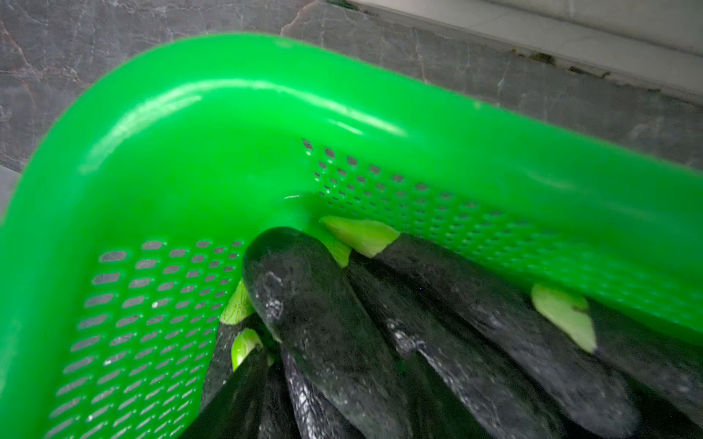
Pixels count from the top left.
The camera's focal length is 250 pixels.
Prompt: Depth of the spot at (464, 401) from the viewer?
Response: 9.4cm

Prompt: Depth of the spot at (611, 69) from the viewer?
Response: 14.5cm

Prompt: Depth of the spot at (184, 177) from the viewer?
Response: 8.0cm

